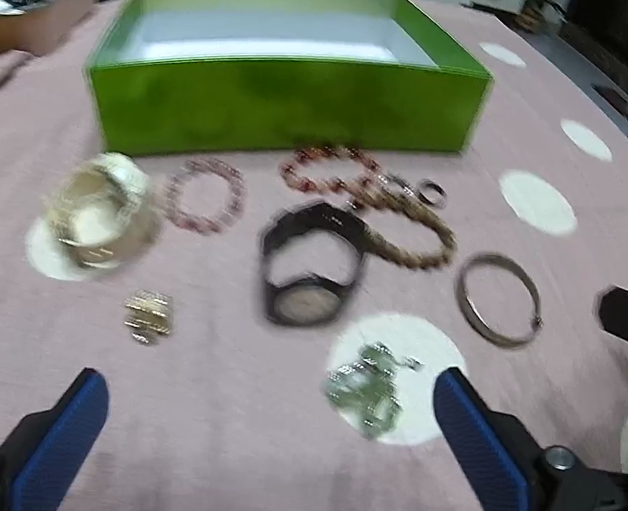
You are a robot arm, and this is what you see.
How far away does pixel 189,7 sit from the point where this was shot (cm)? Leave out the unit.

35.3

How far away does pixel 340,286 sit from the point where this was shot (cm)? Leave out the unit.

18.9

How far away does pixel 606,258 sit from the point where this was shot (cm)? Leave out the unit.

27.0

